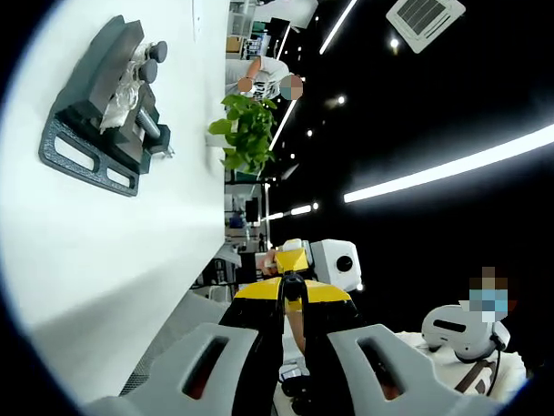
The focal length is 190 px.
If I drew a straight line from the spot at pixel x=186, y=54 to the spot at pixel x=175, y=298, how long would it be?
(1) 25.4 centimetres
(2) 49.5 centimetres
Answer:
2
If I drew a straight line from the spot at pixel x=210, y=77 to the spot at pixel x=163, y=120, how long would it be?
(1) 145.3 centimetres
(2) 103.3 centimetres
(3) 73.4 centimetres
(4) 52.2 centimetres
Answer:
4
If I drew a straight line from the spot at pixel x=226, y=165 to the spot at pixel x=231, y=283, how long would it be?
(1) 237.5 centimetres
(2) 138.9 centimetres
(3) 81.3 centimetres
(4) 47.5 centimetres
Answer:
1
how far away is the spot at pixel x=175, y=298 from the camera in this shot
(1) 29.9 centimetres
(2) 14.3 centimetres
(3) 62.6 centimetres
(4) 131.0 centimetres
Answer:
1
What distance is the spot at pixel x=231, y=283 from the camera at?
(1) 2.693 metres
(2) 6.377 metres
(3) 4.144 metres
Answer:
1
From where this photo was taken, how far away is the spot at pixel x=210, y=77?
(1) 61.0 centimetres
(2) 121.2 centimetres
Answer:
1
